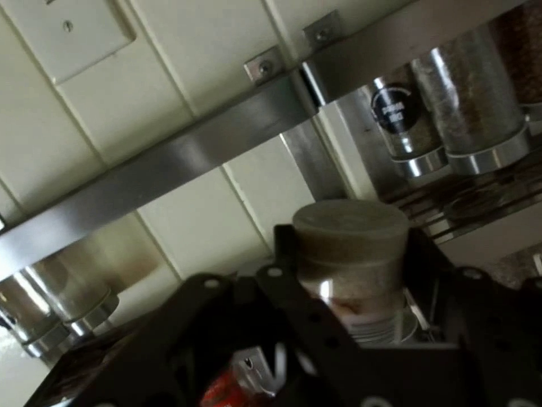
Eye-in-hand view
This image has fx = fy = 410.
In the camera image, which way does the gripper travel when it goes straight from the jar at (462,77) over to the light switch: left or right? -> Left.
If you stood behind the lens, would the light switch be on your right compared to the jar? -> No.
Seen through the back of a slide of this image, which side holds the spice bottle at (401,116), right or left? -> Left.
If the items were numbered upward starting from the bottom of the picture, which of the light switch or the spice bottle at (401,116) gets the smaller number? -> The spice bottle.
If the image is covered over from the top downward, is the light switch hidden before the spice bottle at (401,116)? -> Yes.
